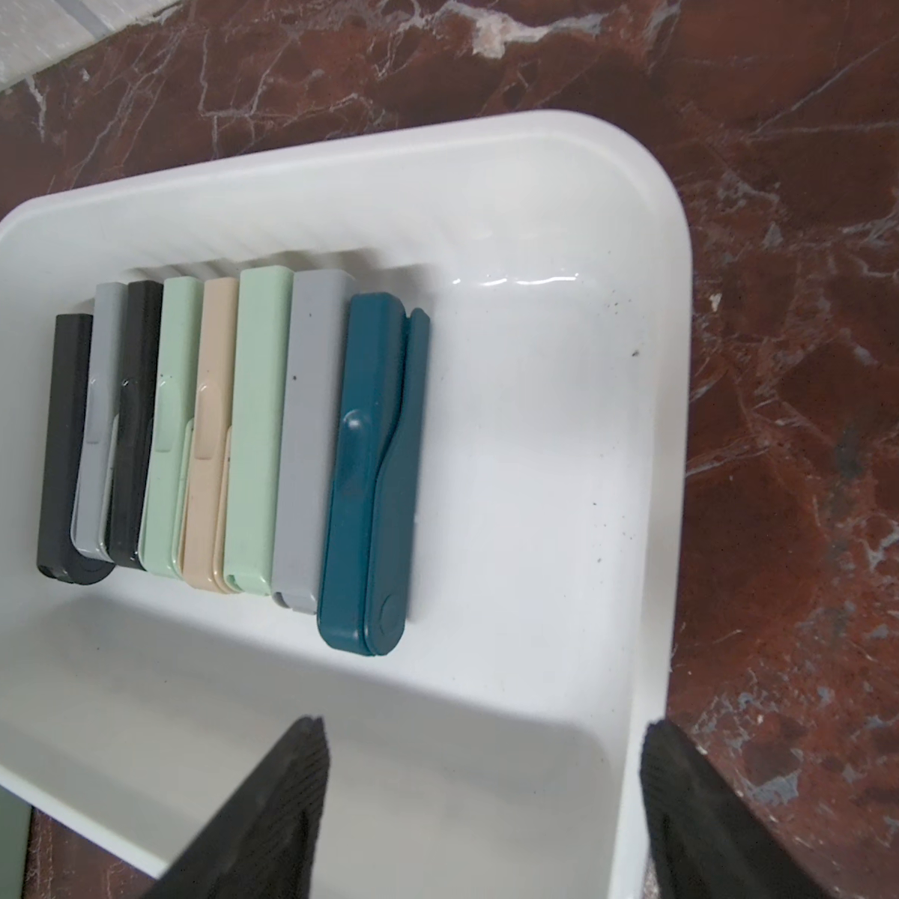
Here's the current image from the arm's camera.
| the white storage box located at (117,694) distance from lens | 27.5 cm. |
| the white storage box located at (117,694) left/right of gripper | Left. |
